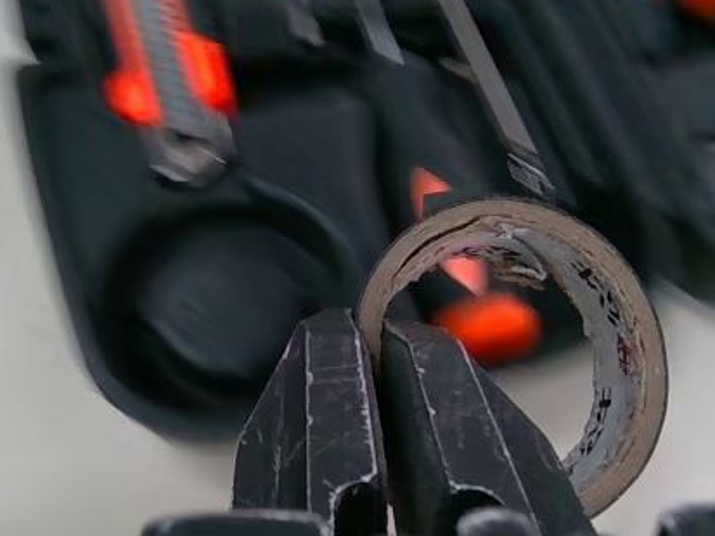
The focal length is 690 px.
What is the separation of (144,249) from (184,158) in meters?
0.03

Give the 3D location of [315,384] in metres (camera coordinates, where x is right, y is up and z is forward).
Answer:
(-0.005, -0.013, 0.077)

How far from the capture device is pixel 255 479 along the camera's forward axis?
69 millimetres

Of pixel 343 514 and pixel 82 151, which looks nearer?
pixel 343 514

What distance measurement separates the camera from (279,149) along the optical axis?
0.17 m

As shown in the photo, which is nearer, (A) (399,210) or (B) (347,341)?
(B) (347,341)

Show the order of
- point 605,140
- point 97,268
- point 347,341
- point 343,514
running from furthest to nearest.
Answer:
1. point 605,140
2. point 97,268
3. point 347,341
4. point 343,514

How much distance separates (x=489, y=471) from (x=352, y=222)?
10.3 cm

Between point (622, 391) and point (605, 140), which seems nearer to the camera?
point (622, 391)

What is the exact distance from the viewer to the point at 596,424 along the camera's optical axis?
11.4cm

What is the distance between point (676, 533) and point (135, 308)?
12.0 centimetres

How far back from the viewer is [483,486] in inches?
2.50

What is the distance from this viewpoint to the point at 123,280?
0.15m

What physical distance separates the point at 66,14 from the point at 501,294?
0.438 ft

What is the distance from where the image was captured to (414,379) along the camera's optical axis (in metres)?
0.08

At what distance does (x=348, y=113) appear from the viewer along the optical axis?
0.590 feet

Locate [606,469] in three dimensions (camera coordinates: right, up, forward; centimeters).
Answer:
(3.7, -3.0, 10.0)

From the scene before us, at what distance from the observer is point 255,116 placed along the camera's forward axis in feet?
0.58

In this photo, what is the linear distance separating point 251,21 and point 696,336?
14.8cm

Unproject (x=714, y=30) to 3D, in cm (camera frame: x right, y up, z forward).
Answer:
(10.5, 7.0, 21.0)

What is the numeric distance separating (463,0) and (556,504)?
171 mm

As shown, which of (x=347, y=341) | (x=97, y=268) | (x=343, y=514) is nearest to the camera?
(x=343, y=514)

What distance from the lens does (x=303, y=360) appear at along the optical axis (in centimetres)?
8.3
